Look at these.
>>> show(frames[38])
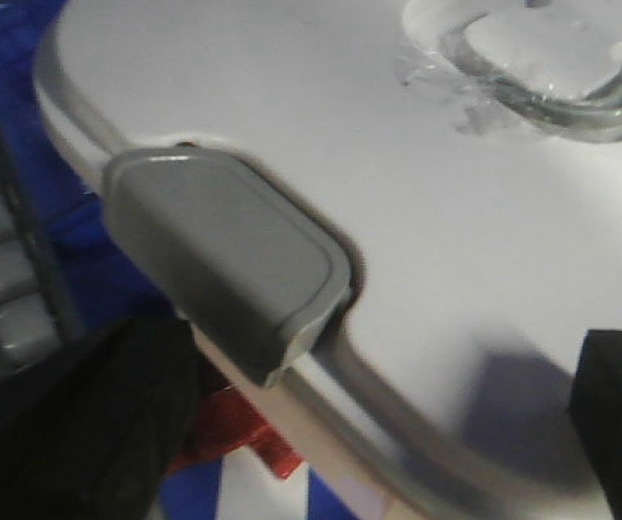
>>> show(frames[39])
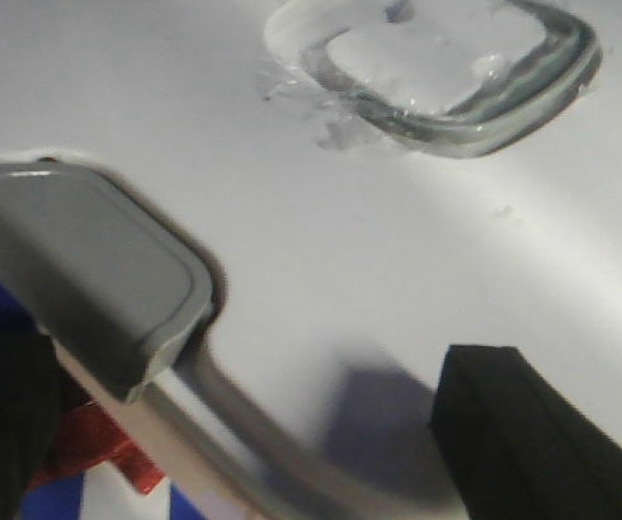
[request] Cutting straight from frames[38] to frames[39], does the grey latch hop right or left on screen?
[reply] left
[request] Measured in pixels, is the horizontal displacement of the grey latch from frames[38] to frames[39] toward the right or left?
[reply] left
